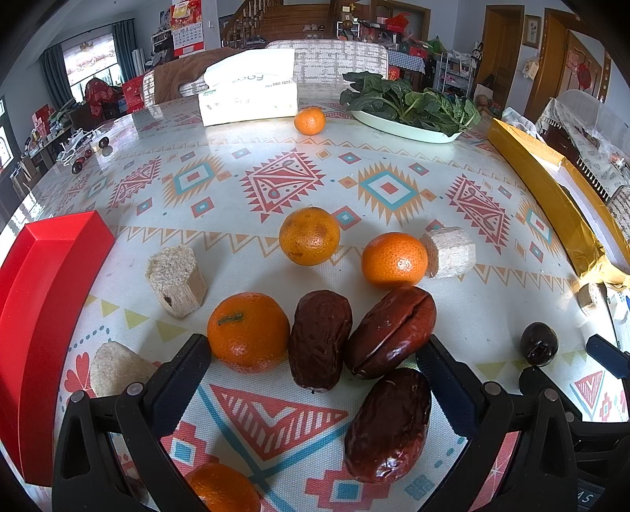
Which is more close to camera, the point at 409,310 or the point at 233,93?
The point at 409,310
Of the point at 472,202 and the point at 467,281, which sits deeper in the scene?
The point at 472,202
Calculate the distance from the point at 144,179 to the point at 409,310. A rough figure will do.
288 mm
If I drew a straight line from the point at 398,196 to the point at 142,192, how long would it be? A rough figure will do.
249 mm
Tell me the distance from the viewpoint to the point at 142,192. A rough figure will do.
198 mm
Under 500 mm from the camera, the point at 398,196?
Yes
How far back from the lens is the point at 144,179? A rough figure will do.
214 mm
